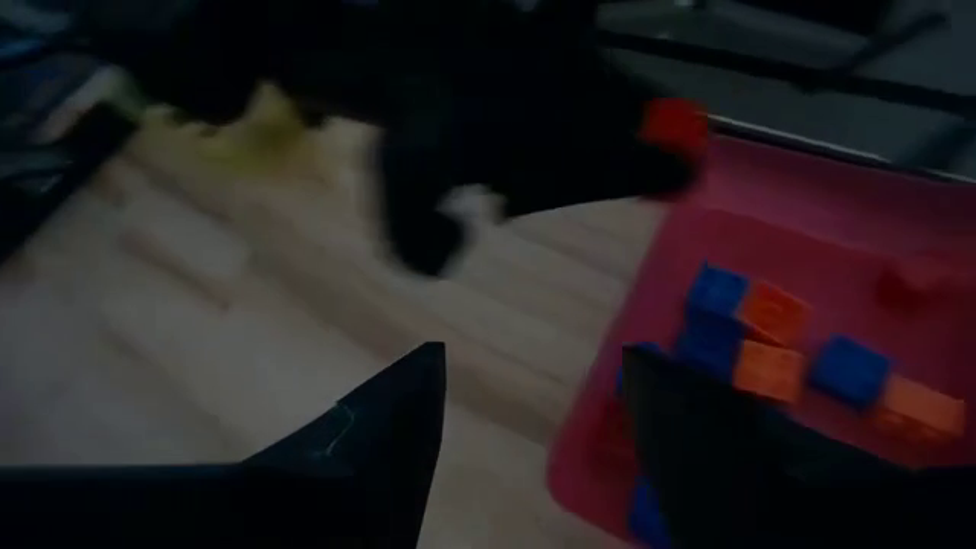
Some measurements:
To group a napkin with the red tray at x=801, y=220, which side of the photo, right or left, should it be placed on? Return JSON.
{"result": "right"}

If this photo were printed on thin paper, held up to a light and viewed from the back, on which side would the red tray at x=801, y=220 be: left or right? Return JSON.
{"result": "left"}

